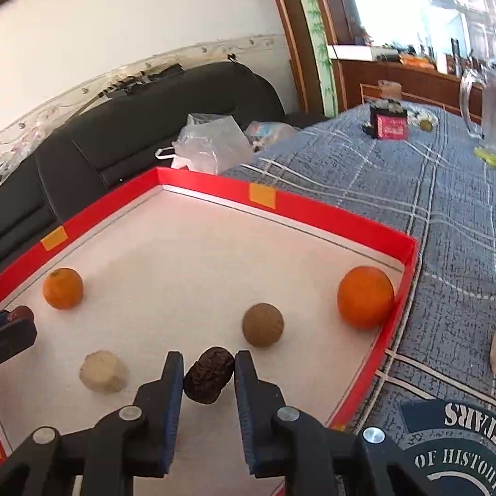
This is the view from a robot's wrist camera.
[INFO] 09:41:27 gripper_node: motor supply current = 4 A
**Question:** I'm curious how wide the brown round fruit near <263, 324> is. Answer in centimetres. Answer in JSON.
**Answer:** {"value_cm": 2.1}

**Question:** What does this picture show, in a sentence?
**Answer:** It shows a black two-fingered gripper picking up a dark wrinkled item from a red-edged white tray with several small round foods in it.

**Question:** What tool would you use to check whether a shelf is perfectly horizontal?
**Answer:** A spirit level

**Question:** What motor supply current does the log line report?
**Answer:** 4 A

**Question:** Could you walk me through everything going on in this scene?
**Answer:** A black gripper is holding a dark, wrinkled item over a white tray with red walls, which also holds orange fruits, a brown round item and a pale chunk. The tray sits on a blue-grey patterned cloth with white lines and some lettering. Behind it are a black padded seat, some plastic bags and a cluttered wooden surface.

